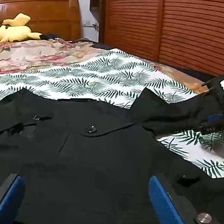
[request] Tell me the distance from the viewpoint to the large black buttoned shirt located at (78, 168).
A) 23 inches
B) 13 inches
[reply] B
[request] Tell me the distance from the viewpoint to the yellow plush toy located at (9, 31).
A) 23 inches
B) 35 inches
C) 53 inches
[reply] C
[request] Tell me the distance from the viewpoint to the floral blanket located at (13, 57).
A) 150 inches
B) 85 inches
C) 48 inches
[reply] C
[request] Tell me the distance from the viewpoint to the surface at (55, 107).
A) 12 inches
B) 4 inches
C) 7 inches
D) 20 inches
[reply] D
